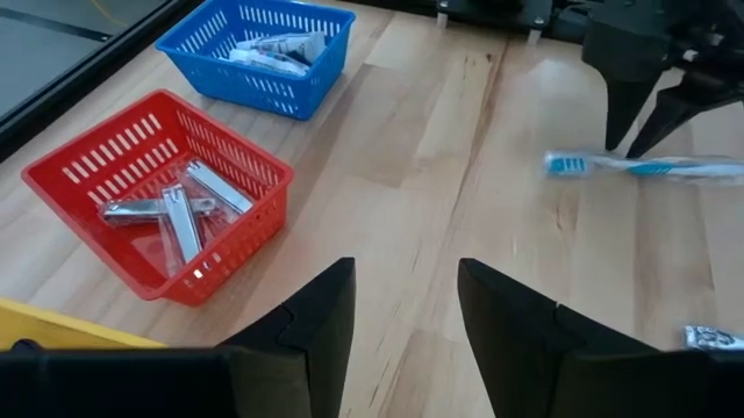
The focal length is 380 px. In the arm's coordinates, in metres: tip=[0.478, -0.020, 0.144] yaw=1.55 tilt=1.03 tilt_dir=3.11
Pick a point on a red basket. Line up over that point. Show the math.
Red basket: at (117, 163)
Spot straight below the gripper: (389, 399)
Offset right in the picture ≈ -0.208 m
Offset up in the picture ≈ 0.159 m
Picture right, in the arm's axes = (cos(yaw), sin(yaw)) = (cos(1.55), sin(1.55)) = (0.021, 1.000)
Picture up, in the arm's axes = (-sin(yaw), cos(yaw)) = (-1.000, 0.021)
Move = offset right · picture right + offset up · picture up = -0.208 · (0.021, 1.000) + 0.159 · (-1.000, 0.021) = (-0.163, -0.205) m
New position = tip + move = (0.478, -0.020) + (-0.163, -0.205) = (0.315, -0.225) m
Length of the move = √((-0.163)² + (-0.205)²) = 0.262 m
Lined up before moving (within 0.02 m)? 0.262 ≥ 0.02, so no
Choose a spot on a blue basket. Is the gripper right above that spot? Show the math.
Blue basket: at (226, 22)
Spot straight below the gripper: (389, 399)
Offset right in the picture ≈ -0.165 m
Offset up in the picture ≈ 0.349 m
Picture right, in the arm's axes = (cos(yaw), sin(yaw)) = (cos(1.55), sin(1.55)) = (0.021, 1.000)
Picture up, in the arm's axes = (-sin(yaw), cos(yaw)) = (-1.000, 0.021)
Move = offset right · picture right + offset up · picture up = -0.165 · (0.021, 1.000) + 0.349 · (-1.000, 0.021) = (-0.352, -0.158) m
New position = tip + move = (0.478, -0.020) + (-0.352, -0.158) = (0.126, -0.178) m
Length of the move = √((-0.352)² + (-0.158)²) = 0.386 m
Lined up (within 0.02 m)? 0.386 ≥ 0.02, so no
